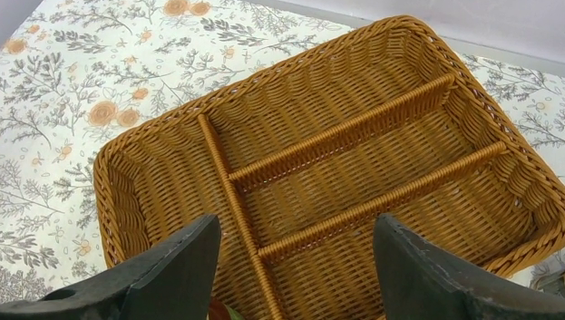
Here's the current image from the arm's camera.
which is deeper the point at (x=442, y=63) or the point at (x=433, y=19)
the point at (x=433, y=19)
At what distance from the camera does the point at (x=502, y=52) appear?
49.2 cm
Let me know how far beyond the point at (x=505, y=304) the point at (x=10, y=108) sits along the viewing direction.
50.4 cm
